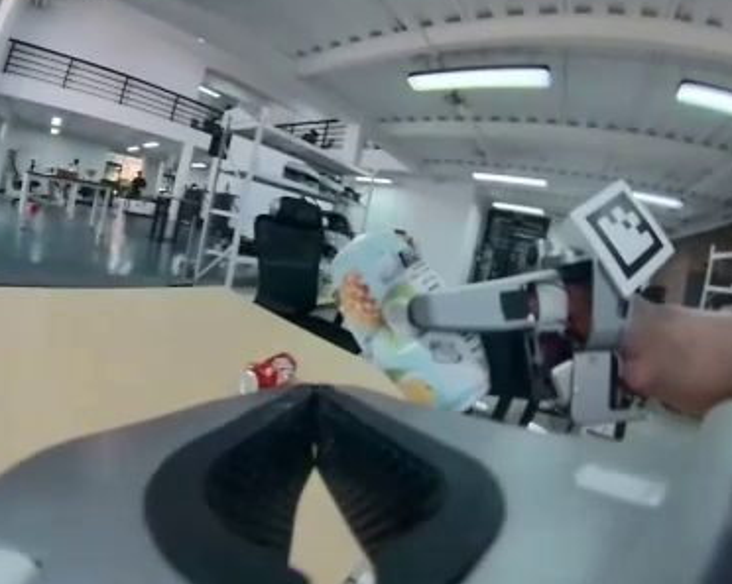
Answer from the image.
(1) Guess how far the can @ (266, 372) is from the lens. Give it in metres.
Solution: 0.547 metres
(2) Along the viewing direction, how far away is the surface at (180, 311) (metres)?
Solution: 0.808 metres
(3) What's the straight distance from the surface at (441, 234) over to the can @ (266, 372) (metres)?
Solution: 5.701 metres
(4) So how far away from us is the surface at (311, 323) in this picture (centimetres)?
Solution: 163.8 centimetres
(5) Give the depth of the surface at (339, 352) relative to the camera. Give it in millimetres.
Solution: 870 millimetres
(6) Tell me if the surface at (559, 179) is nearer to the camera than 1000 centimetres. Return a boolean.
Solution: true
